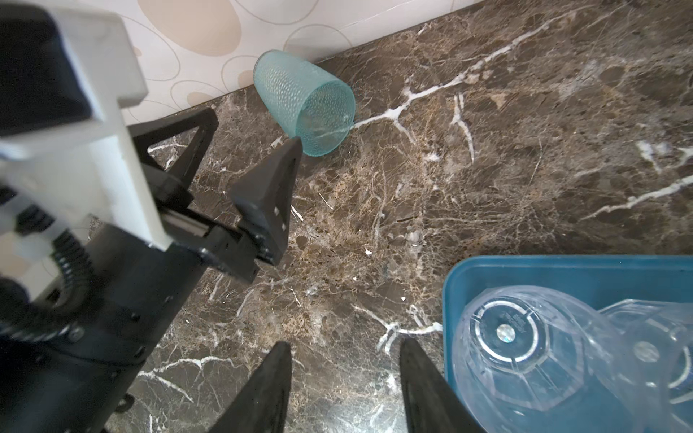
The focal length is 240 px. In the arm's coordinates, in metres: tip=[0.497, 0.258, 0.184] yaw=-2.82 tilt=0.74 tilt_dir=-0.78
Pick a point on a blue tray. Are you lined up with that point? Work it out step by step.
Blue tray: pixel (602, 280)
Spot straight below the gripper: (408, 298)
Gap right in the picture ≈ 0.151 m
Gap up in the picture ≈ 0.021 m
Picture right, in the arm's axes = (cos(yaw), sin(yaw)) = (cos(-2.82), sin(-2.82)) = (-0.949, -0.316)
Picture up, in the arm's axes = (-sin(yaw), cos(yaw)) = (0.316, -0.949)
Move = gap right × picture right + gap up × picture up = 0.151 × (-0.949, -0.316) + 0.021 × (0.316, -0.949) = (-0.137, -0.068) m
Target = tip + move = (0.497, 0.258) + (-0.137, -0.068) = (0.360, 0.190) m
Distance to move = √((-0.137)² + (-0.068)²) = 0.153 m
Lined up (within 0.02 m)? 0.153 ≥ 0.02, so no
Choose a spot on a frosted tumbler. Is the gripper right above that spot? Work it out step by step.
Frosted tumbler: pixel (299, 91)
Spot straight below the gripper: (408, 298)
Gap right in the picture ≈ -0.082 m
Gap up in the picture ≈ 0.182 m
Picture right, in the arm's axes = (cos(yaw), sin(yaw)) = (cos(-2.82), sin(-2.82)) = (-0.949, -0.316)
Picture up, in the arm's axes = (-sin(yaw), cos(yaw)) = (0.316, -0.949)
Move = gap right × picture right + gap up × picture up = -0.082 × (-0.949, -0.316) + 0.182 × (0.316, -0.949) = (0.135, -0.147) m
Target = tip + move = (0.497, 0.258) + (0.135, -0.147) = (0.632, 0.111) m
Distance to move = √(0.135² + (-0.147)²) = 0.200 m
Lined up (within 0.02 m)? 0.200 ≥ 0.02, so no
